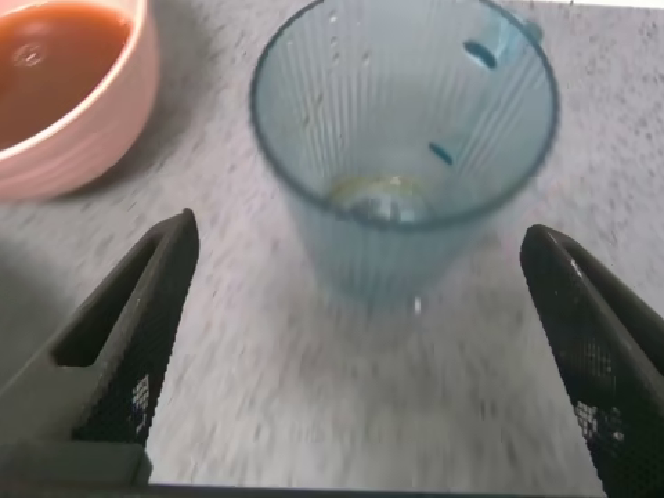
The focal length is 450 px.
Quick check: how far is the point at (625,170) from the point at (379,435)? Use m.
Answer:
I get 0.182 m.
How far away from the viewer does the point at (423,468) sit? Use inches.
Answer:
I'd say 7.2 in.
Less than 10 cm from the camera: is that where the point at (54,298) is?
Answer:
no
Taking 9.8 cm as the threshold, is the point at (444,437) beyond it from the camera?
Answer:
yes
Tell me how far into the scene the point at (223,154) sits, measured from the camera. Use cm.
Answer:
Roughly 24.3 cm.
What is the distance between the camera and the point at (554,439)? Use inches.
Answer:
It's about 7.3 in away.
